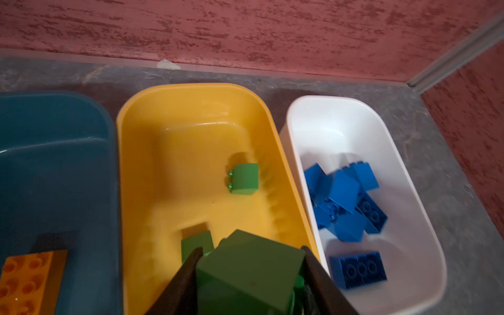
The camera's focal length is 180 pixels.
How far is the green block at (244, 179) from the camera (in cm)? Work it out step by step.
Actual span ≈ 3.8 cm
Opposite edges: (229, 179), (258, 179)
Span in the image = 258 - 229 = 29 px
Depth = focal length * actual span / span in the image = 180 * 3.8 / 29 = 23.6 cm
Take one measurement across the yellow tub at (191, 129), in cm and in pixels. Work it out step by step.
Actual span ≈ 16.0 cm
Opposite edges: (121, 209), (284, 154)
Span in the image = sqrt((284 - 121)^2 + (209 - 154)^2) = 172 px
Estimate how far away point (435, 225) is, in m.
0.304
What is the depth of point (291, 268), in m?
0.072
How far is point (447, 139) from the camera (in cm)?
44.9
